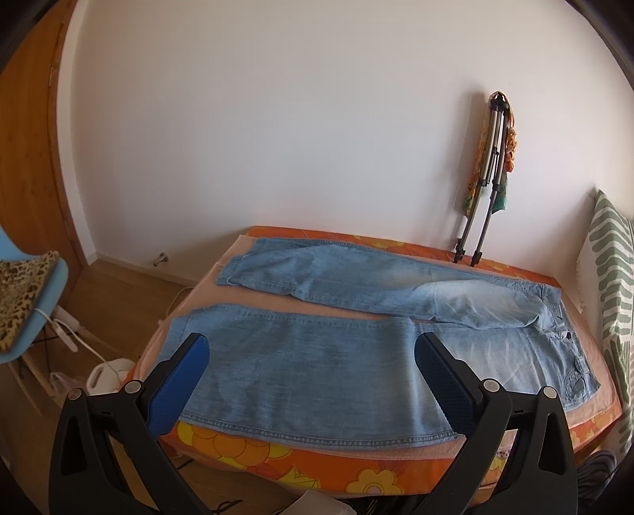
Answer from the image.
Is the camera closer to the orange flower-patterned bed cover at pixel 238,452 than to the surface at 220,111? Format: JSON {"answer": true}
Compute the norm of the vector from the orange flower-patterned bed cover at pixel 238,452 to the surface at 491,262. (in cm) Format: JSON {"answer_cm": 76.3}
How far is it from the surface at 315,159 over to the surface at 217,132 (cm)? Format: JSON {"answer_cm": 29.7}
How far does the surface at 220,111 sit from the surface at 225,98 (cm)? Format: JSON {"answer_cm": 4.2}
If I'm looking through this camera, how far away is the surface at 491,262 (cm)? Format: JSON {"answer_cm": 58.9}
